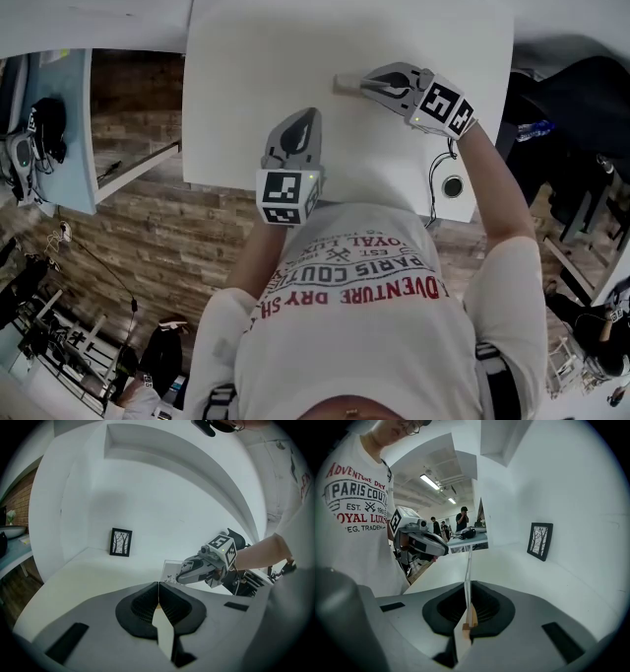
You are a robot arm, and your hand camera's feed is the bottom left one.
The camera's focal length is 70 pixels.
distance from camera to pixel 98,545:
379 mm
pixel 91,521 camera depth:
328 mm
nearest to cam (pixel 140,486|pixel 173,508):
Pixel 140,486
measured depth of pixel 137,479:
327 mm
